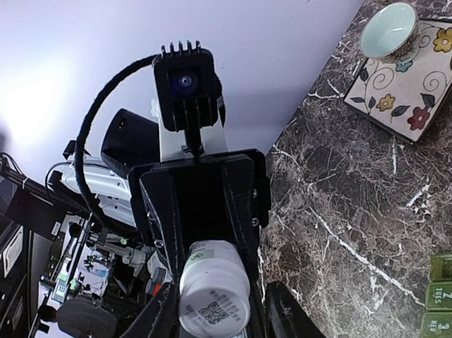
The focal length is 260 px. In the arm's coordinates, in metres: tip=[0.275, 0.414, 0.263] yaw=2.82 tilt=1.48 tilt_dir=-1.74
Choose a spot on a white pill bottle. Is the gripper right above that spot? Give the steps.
White pill bottle: at (214, 284)
Where the gripper would land: (221, 293)
Gap right in the picture ≈ 0.013 m (as if seen from straight overhead; perspective puts the point's pixel left of the landing spot)
Gap up in the picture ≈ -0.004 m
Picture right, in the arm's axes = (cos(yaw), sin(yaw)) = (cos(2.82), sin(2.82)) = (-0.949, 0.316)
Picture up, in the arm's axes = (-sin(yaw), cos(yaw)) = (-0.316, -0.949)
Move = gap right · picture right + gap up · picture up = 0.013 · (-0.949, 0.316) + (-0.004) · (-0.316, -0.949) = (-0.011, 0.008) m
Target = tip + move = (0.275, 0.414) + (-0.011, 0.008) = (0.264, 0.422) m
Length of the move = √((-0.011)² + 0.008²) = 0.014 m
Lined up (within 0.02 m)? 0.014 < 0.02, so yes
